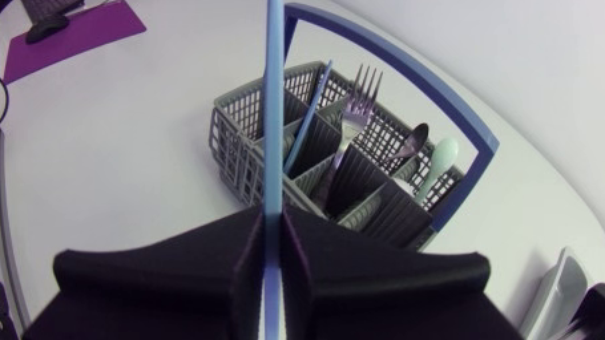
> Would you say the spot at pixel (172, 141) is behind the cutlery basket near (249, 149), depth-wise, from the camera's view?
yes
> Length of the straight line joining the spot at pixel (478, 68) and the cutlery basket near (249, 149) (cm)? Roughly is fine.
61
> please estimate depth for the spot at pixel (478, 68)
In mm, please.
597
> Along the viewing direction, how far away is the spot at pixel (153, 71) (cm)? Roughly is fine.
46
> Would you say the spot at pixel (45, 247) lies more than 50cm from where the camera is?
no
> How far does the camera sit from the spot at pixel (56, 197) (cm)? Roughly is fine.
28
